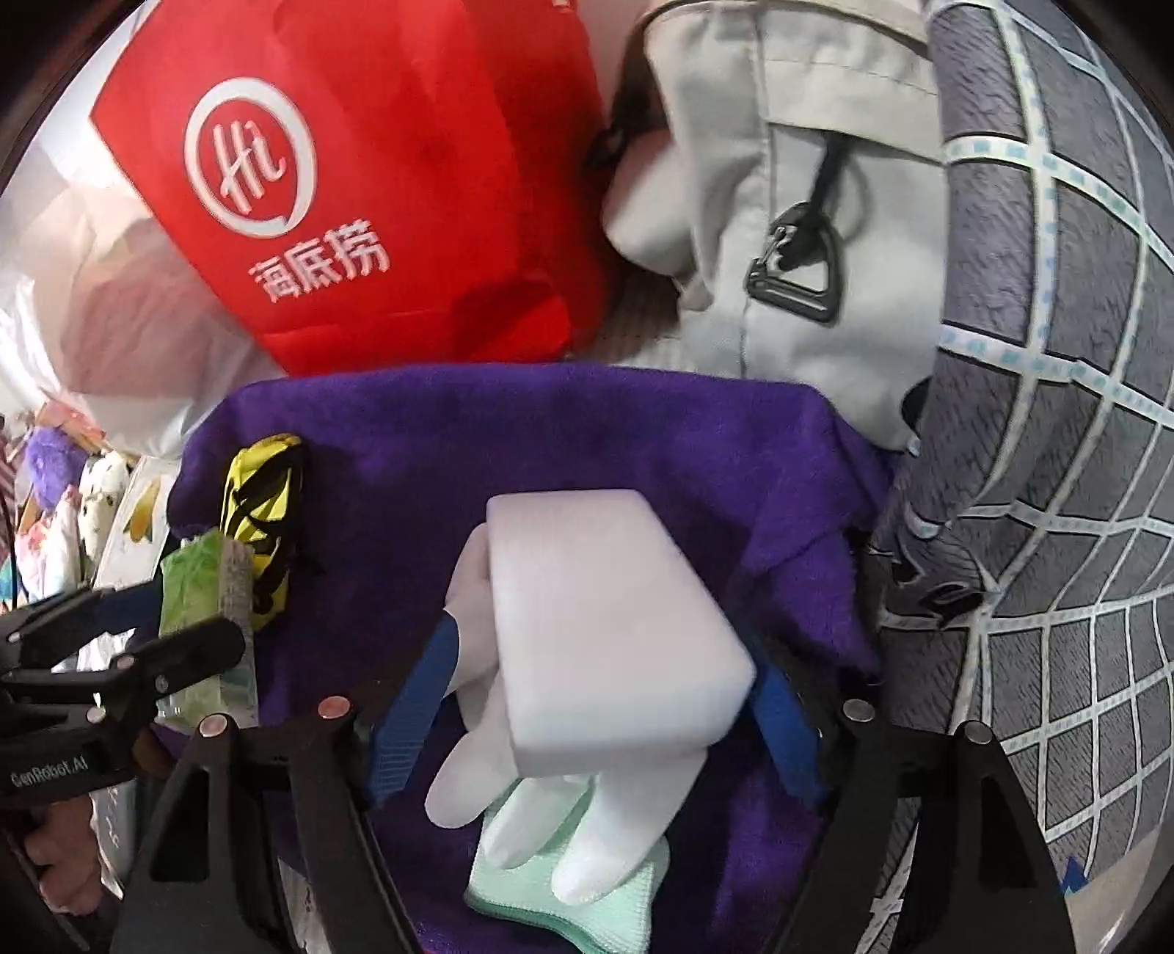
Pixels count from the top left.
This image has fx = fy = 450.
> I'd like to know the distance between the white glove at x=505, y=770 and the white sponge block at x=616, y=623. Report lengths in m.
0.059 meters.
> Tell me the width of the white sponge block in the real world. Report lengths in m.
0.050 meters.
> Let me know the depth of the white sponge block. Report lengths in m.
0.095 meters.
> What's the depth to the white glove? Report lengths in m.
0.108 meters.
